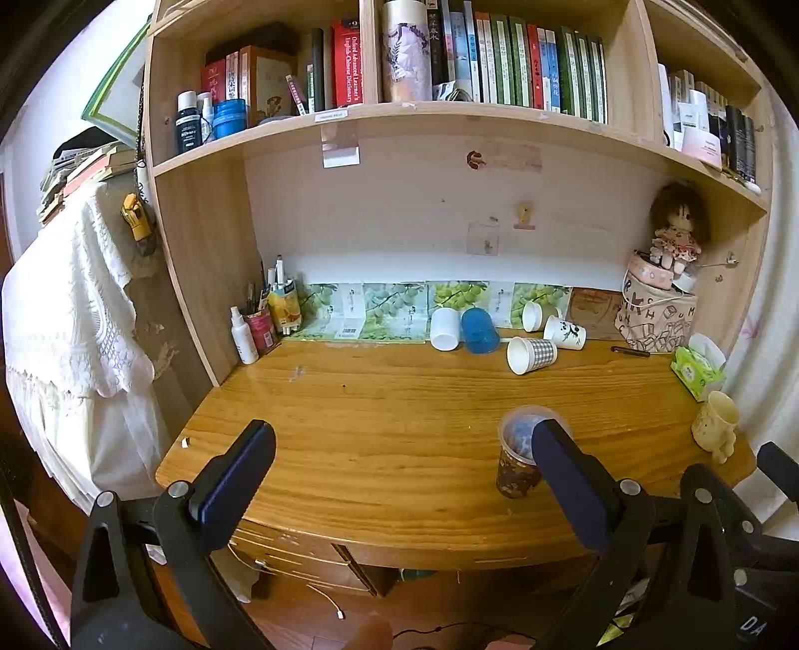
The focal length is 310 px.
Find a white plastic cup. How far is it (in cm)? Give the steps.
Position in the image: (528, 355)
Edges: (532, 338), (532, 370)
Apparent size = 370 - 338 = 32 px
Actual size ≈ 5.9 cm
Distance = focal length · actual size / apparent size = 310 · 5.9 / 32 = 57.2 cm
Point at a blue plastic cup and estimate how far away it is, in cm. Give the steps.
Position in the image: (481, 339)
Edges: (463, 337), (493, 324)
Apparent size = √((493 - 463)² + (337 - 324)²) = 33 px
Actual size ≈ 7.0 cm
Distance = focal length · actual size / apparent size = 310 · 7.0 / 33 = 65.8 cm
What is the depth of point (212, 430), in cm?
46.1
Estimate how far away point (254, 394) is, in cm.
54.7
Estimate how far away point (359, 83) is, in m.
0.38
